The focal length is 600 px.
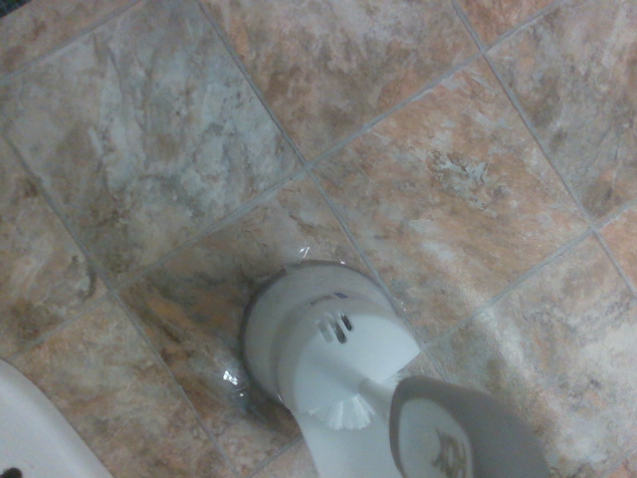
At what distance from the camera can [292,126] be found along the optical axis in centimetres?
53.9

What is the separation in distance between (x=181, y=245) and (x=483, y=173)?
11.22 inches

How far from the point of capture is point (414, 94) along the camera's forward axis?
557 millimetres

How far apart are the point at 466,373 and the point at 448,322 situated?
0.171 feet

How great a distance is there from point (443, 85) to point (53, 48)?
0.340 metres

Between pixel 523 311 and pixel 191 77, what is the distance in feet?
1.224

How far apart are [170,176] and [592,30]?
42.2cm

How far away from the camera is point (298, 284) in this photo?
19.90 inches

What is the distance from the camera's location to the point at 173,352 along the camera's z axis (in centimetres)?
52.3

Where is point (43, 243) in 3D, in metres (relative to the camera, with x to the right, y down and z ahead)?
(-0.229, 0.010, 0.504)

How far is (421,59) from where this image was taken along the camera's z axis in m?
0.557

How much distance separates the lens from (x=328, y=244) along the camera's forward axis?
1.789ft

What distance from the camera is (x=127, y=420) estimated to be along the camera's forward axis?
51.8cm

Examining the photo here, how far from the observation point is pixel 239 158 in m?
0.531

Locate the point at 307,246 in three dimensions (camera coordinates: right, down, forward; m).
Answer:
(-0.012, 0.014, 0.542)

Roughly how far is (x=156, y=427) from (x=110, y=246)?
16.0 cm

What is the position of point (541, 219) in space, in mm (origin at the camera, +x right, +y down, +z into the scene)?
(212, -11, 580)

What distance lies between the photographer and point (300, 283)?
0.504m
